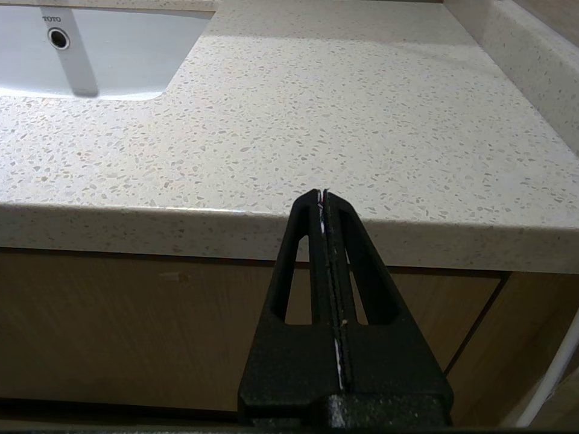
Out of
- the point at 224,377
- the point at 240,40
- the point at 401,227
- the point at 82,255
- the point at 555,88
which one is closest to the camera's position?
the point at 401,227

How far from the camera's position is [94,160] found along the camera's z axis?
0.829 feet

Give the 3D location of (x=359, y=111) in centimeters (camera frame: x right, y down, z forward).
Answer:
(5.4, -8.3, 30.5)

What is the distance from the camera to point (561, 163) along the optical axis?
10.24 inches

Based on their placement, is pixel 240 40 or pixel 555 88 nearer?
pixel 555 88

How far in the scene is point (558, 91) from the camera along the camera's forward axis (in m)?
0.29

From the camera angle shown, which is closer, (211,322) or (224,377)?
(211,322)

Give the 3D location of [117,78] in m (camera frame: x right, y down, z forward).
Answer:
(-0.278, -0.225, 0.629)

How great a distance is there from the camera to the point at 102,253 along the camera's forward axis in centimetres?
26.1

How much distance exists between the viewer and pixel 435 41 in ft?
1.40

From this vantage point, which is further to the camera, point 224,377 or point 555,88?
point 224,377

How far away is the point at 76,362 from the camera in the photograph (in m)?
0.37

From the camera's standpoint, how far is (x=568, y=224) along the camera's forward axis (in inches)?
8.51

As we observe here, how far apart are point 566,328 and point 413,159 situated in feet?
0.59

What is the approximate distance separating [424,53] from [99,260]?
362 millimetres

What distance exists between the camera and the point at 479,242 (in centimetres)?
22.2

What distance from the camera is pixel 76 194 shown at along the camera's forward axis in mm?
228

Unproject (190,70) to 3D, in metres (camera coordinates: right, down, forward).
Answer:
(-0.091, -0.135, 0.359)

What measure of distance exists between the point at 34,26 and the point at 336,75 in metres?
0.51

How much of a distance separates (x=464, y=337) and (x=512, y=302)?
5.7cm

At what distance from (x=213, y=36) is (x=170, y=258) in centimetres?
28.1

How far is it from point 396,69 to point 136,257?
0.936 ft

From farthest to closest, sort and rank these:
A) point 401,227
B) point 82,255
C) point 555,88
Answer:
point 555,88 → point 82,255 → point 401,227
